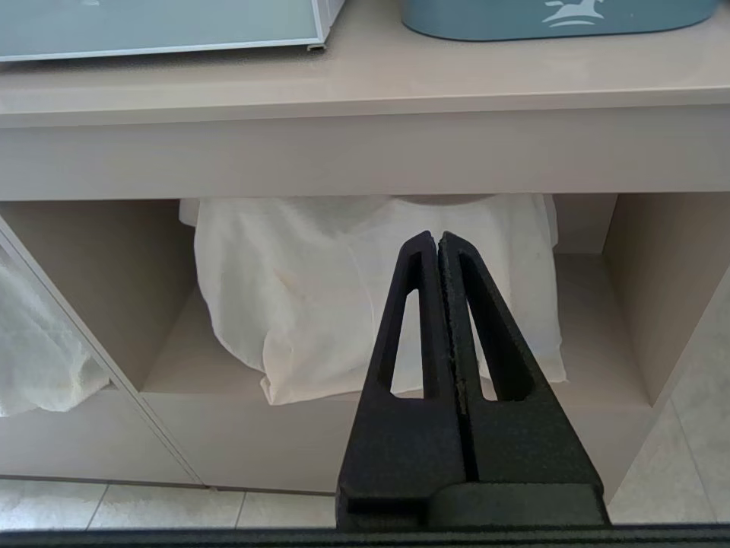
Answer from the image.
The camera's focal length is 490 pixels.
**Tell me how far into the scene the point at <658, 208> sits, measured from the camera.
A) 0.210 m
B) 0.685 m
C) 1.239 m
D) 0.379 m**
B) 0.685 m

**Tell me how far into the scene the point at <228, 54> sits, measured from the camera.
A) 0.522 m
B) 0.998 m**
A) 0.522 m

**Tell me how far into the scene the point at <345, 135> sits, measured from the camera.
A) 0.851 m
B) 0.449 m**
B) 0.449 m

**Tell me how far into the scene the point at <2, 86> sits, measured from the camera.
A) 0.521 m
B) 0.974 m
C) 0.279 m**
A) 0.521 m

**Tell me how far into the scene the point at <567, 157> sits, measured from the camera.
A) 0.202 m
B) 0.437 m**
B) 0.437 m

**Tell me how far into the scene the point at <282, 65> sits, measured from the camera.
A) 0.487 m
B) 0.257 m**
A) 0.487 m

